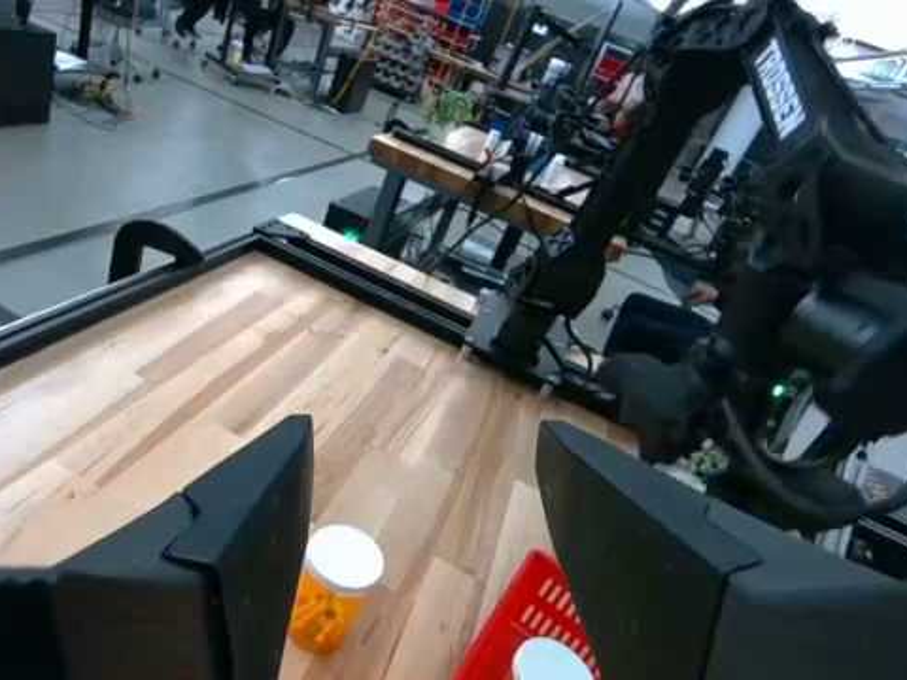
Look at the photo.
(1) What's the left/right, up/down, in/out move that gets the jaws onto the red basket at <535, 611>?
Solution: I'd say 0.083 metres right, 0.219 metres down and 0.193 metres forward.
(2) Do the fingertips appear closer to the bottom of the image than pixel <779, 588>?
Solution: No.
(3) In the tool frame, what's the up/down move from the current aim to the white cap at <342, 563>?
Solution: Moving 0.177 metres down aligns it.
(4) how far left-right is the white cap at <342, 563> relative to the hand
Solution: About 0.031 metres left, I think.
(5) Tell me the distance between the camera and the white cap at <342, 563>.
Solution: It's 0.343 metres away.
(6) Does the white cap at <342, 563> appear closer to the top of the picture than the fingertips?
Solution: No.
